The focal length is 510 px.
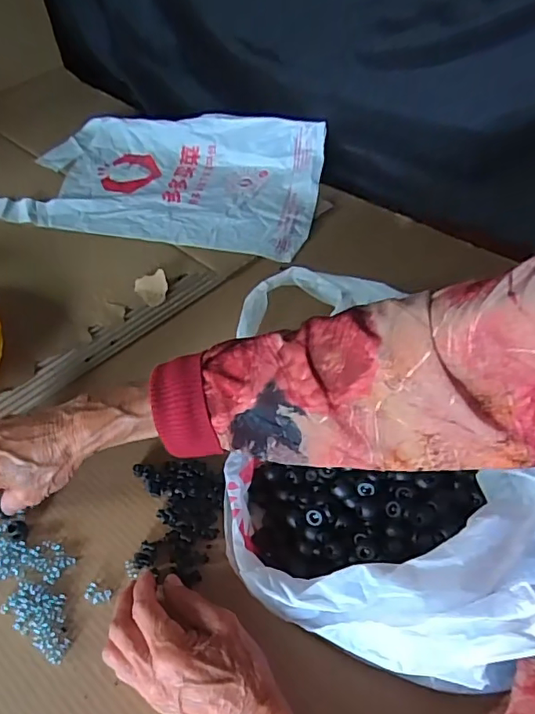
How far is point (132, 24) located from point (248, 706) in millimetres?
908

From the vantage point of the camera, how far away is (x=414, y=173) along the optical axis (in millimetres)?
700

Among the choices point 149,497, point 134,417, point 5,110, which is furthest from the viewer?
point 5,110

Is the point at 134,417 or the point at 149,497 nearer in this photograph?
the point at 134,417

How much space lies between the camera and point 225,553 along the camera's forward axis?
1.280 feet

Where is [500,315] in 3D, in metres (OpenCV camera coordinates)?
(0.107, -0.014, 0.288)

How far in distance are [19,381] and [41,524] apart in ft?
0.530

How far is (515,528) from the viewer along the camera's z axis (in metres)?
0.330

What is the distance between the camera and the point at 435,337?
1.028ft

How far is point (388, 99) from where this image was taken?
0.670 metres

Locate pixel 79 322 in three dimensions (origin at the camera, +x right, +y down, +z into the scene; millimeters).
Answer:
(-209, -32, 539)

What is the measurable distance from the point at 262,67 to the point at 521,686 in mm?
714

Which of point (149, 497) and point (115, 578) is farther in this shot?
point (149, 497)

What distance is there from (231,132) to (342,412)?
0.537 m

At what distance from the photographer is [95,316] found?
21.50 inches

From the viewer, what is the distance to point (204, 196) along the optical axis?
2.335 ft

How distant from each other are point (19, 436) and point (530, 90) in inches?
22.43

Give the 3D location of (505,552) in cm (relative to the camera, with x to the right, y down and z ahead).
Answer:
(13.5, 12.1, 32.6)

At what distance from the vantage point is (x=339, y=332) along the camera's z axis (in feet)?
1.110

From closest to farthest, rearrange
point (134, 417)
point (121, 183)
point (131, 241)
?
1. point (134, 417)
2. point (131, 241)
3. point (121, 183)

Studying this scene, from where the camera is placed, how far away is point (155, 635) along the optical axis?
0.285 m

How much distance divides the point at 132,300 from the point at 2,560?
31.0cm
